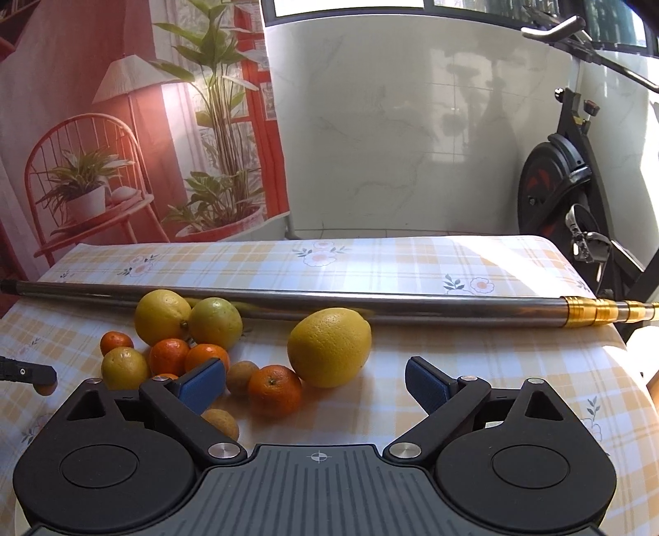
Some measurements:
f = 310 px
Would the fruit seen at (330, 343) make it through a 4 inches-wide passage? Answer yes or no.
yes
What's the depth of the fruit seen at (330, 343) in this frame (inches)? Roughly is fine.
8 inches
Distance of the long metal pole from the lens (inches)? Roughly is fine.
9 inches
